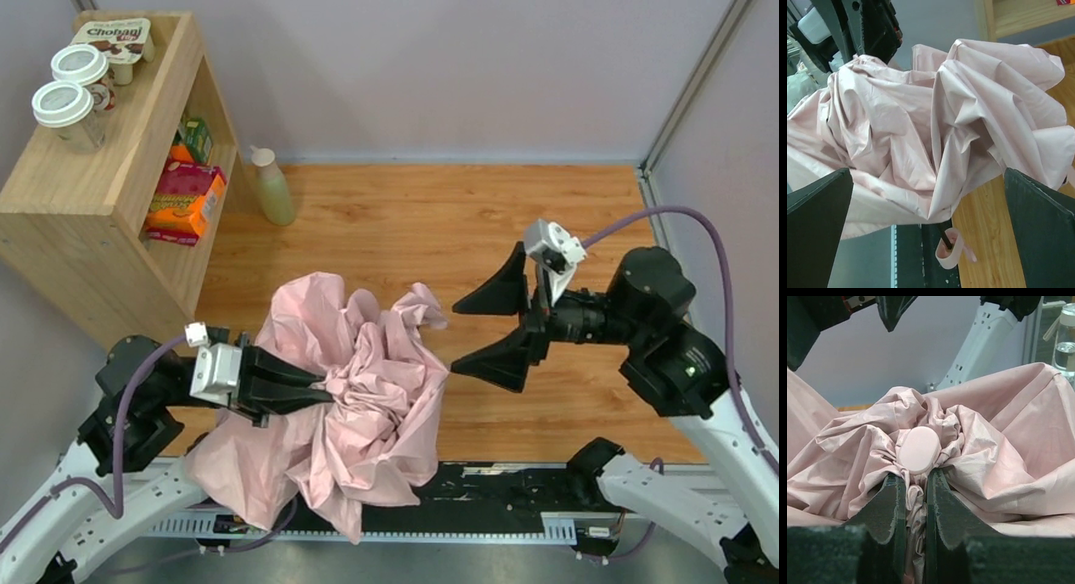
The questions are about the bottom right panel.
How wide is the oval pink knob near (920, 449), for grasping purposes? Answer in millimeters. 16
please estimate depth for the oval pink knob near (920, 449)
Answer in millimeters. 126
